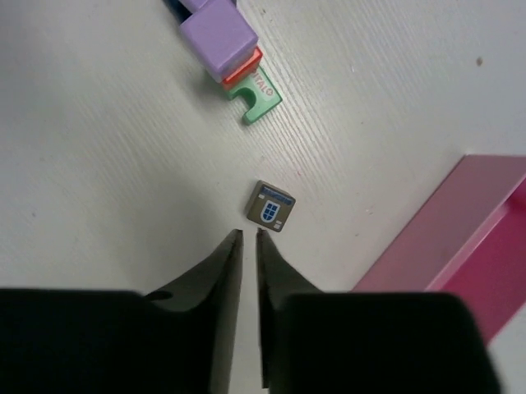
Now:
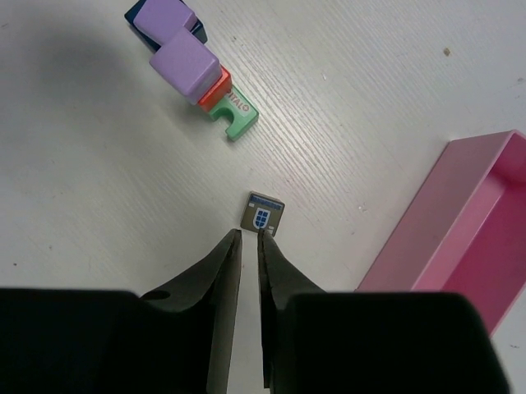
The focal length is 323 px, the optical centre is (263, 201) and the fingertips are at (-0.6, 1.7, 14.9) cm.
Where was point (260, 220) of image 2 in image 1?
[268, 213]
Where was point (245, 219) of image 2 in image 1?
[253, 211]
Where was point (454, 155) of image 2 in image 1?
[468, 170]
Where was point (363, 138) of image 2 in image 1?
[381, 139]
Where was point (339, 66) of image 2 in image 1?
[369, 59]
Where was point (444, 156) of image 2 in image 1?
[457, 169]
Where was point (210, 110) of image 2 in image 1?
[231, 89]
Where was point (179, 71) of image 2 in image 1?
[211, 44]
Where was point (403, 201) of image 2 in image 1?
[409, 209]
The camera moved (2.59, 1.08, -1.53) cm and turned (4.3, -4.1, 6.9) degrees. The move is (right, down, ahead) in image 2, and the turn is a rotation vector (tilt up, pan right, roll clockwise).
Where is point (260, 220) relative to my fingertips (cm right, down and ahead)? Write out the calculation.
Match in image 1: (268, 213)
Lens distortion: small
With the camera's turn undone = (268, 213) rotated by (-4.3, 4.1, -6.9) degrees = (294, 235)
Disparity in x = 294 - 260 = 34 px
Pixels from centre = 294 - 263 = 31 px
Depth = (focal length × move right - pixels from centre × move ahead) / disparity = (323 × 2.59 - 31 × (-1.53)) / 34 = (836.57 - (-47.43)) / 34 = 884 / 34 = 26.0 cm
Right of the camera = (x - centre x) × depth / focal length = (260 - 263) × 26.0 / 323 = -0.2 cm
Down from the camera = (y - centre y) × depth / focal length = (220 - 201) × 26.0 / 323 = 1.5 cm
Offset = (right, down, depth) - fingertips = (-0.2, 1.5, 26.0) - (-0.6, 1.7, 14.9) = (0.4, -0.2, 11.1) cm
Would closing now pinch that exact spot? no
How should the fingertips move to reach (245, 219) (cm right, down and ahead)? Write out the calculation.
Match in image 1: (253, 211)
Lens distortion: small
With the camera's turn undone = (253, 211) rotated by (-4.3, 4.1, -6.9) degrees = (279, 235)
Disparity in x = 279 - 245 = 34 px
Pixels from centre = 279 - 263 = 16 px
Depth = (focal length × move right - pixels from centre × move ahead) / disparity = (323 × 2.59 - 16 × (-1.53)) / 34 = (836.57 - (-24.48)) / 34 = 861.05 / 34 = 25.3 cm
Right of the camera = (x - centre x) × depth / focal length = (245 - 263) × 25.3 / 323 = -1.4 cm
Down from the camera = (y - centre y) × depth / focal length = (219 - 201) × 25.3 / 323 = 1.4 cm
Offset = (right, down, depth) - fingertips = (-1.4, 1.4, 25.3) - (-0.6, 1.7, 14.9) = (-0.8, -0.3, 10.4) cm
Would closing now pinch that exact spot? no
